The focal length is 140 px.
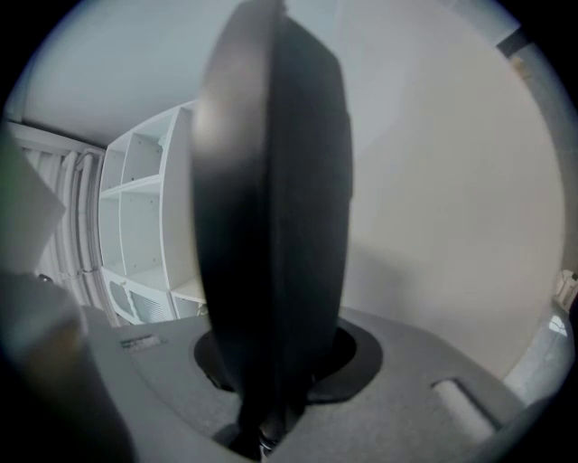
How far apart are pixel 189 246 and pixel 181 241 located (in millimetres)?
56

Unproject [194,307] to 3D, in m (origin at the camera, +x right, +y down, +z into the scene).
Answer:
(-0.425, 0.328, 0.489)

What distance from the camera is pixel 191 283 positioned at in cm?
47.3

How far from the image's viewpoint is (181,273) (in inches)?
17.89

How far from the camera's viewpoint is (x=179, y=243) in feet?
1.475

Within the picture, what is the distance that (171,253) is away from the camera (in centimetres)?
40.5

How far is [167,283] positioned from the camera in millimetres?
383

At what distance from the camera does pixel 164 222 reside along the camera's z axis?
372mm

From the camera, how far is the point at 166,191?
0.367 metres

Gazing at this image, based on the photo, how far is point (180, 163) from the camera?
40.6 cm

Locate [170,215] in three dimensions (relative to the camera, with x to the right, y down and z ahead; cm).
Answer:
(-43.2, -6.1, 39.6)

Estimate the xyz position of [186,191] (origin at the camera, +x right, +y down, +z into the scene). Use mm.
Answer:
(-428, -170, 471)

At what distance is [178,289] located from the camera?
1.337ft
